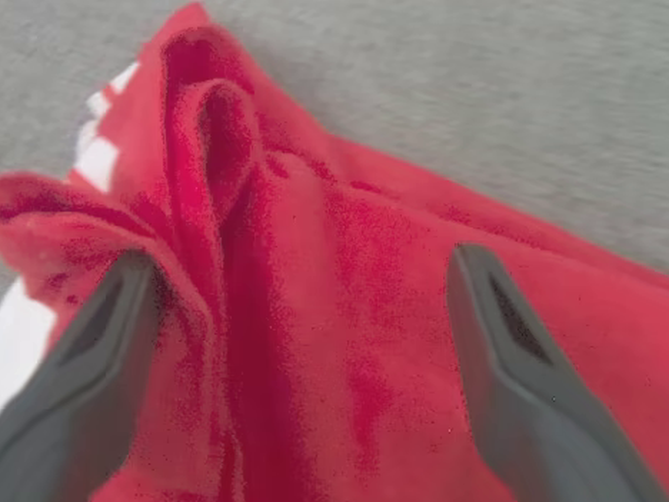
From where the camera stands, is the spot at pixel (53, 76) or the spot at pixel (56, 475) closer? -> The spot at pixel (56, 475)
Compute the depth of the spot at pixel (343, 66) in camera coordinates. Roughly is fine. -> 19 centimeters
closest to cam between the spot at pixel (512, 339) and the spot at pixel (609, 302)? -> The spot at pixel (512, 339)
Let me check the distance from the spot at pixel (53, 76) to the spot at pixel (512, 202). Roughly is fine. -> 13 centimeters
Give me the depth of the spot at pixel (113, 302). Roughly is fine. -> 9 centimeters
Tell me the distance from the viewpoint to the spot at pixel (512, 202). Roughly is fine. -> 17 centimeters
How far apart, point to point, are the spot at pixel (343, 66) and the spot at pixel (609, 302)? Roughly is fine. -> 9 centimeters
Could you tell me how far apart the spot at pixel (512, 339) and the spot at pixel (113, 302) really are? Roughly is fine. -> 5 centimeters
